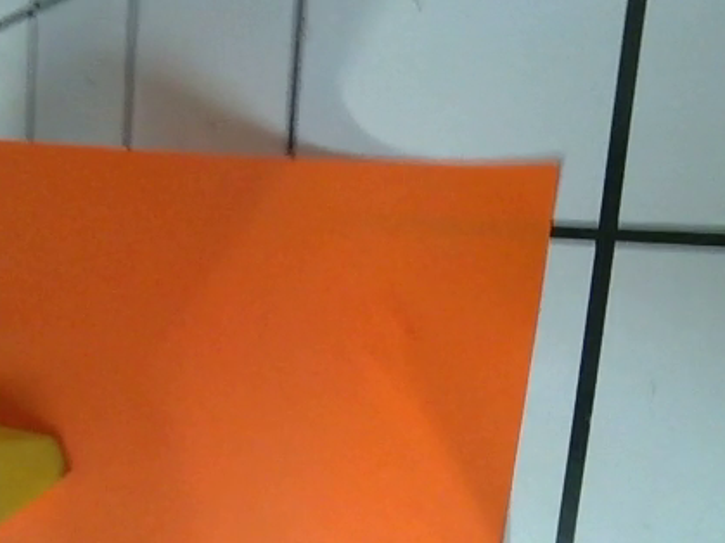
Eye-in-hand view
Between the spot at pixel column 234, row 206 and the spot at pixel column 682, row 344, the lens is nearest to the spot at pixel column 682, row 344.
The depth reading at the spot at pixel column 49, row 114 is 32.9 centimeters.
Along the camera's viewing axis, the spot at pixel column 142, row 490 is 21.1 centimeters out.
